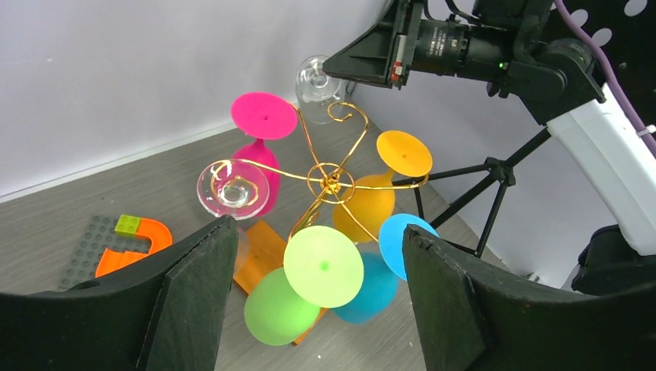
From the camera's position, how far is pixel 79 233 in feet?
1.848

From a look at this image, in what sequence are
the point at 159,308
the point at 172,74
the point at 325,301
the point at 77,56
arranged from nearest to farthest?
the point at 159,308, the point at 325,301, the point at 77,56, the point at 172,74

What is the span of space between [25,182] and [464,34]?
72.9 cm

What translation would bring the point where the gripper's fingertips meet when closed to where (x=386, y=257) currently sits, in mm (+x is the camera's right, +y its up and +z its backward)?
(59, -50, -171)

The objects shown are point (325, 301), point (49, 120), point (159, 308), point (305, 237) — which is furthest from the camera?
point (49, 120)

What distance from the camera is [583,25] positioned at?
17.00 inches

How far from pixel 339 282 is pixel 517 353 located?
0.782 ft

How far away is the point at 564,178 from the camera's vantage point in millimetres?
712

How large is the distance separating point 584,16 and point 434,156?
514 millimetres

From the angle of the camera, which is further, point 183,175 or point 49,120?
point 183,175

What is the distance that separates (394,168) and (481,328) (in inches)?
13.00

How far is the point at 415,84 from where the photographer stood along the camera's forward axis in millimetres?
877

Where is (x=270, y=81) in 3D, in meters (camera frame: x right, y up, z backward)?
(-0.139, 0.252, -0.803)

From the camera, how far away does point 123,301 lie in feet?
0.208

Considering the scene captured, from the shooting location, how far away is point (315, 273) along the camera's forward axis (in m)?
0.291

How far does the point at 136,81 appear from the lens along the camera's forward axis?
571 mm

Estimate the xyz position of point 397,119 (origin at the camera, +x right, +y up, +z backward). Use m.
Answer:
(0.200, 0.193, -0.963)

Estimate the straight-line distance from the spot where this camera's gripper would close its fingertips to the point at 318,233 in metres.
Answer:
0.166

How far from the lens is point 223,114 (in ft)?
2.565

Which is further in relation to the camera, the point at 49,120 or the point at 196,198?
the point at 196,198

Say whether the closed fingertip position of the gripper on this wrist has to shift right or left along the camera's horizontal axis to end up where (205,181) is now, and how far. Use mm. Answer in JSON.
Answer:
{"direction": "left", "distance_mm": 116}

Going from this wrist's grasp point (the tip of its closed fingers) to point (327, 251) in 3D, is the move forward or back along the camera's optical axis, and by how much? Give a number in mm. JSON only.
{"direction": "forward", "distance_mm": 157}

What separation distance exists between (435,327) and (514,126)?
76.4 cm

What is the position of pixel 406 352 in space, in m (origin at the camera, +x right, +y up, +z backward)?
(0.149, -0.317, -0.630)

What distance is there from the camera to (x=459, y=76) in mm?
383

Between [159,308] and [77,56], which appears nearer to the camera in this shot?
[159,308]
